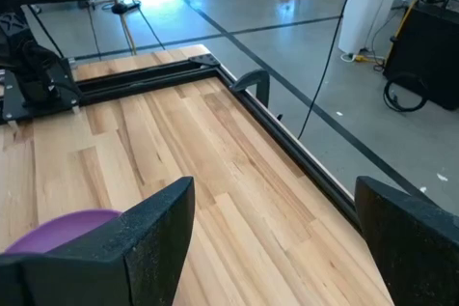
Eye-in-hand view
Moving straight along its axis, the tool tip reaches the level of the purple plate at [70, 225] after 24.8 cm.
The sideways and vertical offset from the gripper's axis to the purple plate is 24.8 cm to the left and 20.4 cm down.
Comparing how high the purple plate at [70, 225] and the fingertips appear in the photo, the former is lower.
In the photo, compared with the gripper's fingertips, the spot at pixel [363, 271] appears lower.
